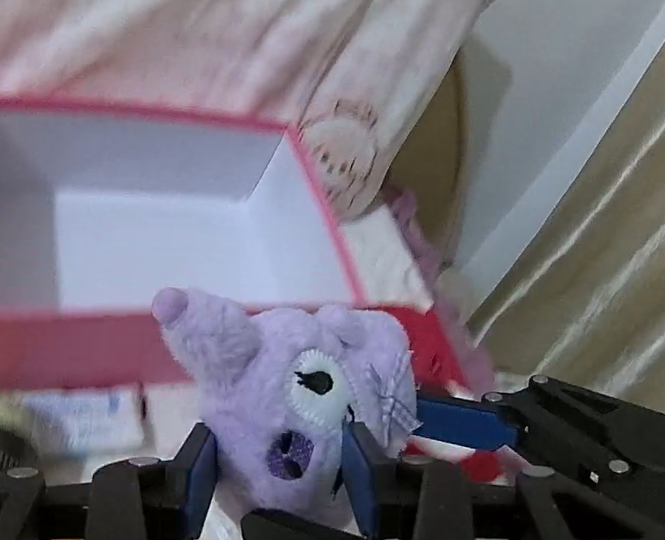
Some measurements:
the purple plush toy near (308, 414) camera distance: 0.15 m.
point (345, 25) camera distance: 0.51 m.
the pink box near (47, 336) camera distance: 0.30 m.
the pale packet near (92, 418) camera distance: 0.35 m.
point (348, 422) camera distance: 0.15 m.
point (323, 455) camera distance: 0.15 m.
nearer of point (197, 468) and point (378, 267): Point (197, 468).
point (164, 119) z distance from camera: 0.45 m.
